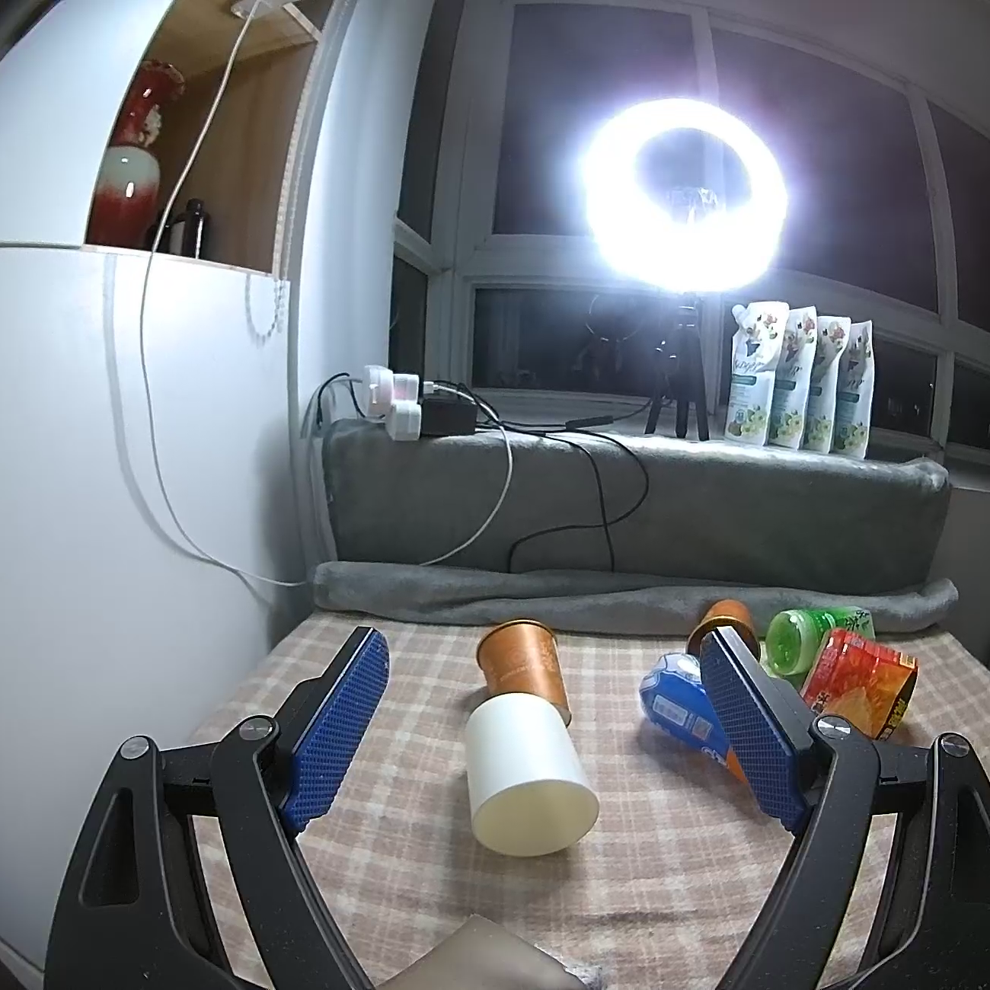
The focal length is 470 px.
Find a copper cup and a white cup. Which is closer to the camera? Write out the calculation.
Copper cup: at (517, 654), depth ~ 35.8 cm
White cup: at (534, 802), depth ~ 21.9 cm
Comparison: 21.9 < 35.8
Answer: white cup
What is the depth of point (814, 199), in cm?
102.9
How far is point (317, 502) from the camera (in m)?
0.53
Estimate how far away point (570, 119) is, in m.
1.01
